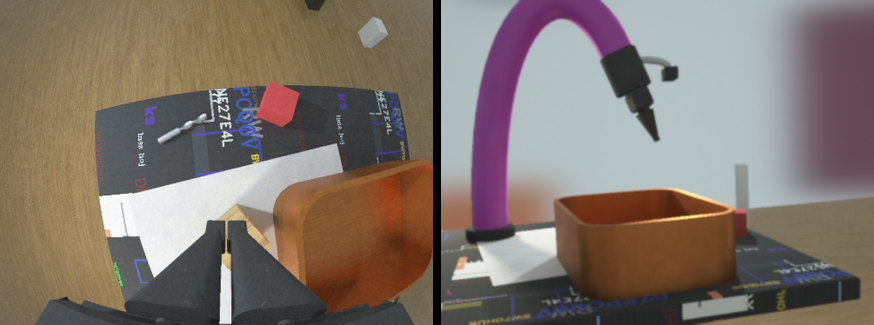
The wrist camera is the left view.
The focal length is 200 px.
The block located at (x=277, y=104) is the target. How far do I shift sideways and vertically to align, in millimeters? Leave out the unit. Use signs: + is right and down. 64, -59
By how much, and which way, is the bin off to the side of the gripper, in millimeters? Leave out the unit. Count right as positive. 225
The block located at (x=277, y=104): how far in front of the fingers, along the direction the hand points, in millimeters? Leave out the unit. 166
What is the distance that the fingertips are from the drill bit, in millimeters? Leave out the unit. 193
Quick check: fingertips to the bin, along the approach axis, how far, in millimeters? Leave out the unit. 139
